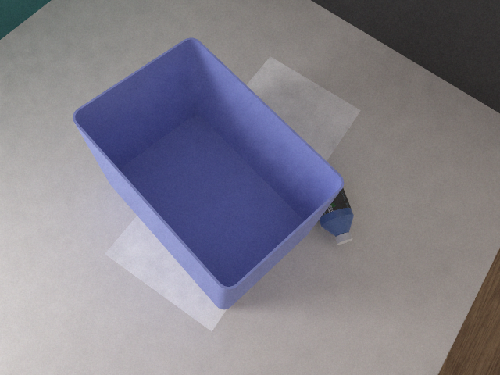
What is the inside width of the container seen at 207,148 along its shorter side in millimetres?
around 232 millimeters

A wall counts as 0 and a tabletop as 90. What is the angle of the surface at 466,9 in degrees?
around 0°

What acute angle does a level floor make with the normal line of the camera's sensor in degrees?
around 67°

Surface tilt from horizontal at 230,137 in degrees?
around 90°

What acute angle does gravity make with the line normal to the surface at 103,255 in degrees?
around 1°

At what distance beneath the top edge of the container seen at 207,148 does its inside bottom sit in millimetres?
around 233 millimeters

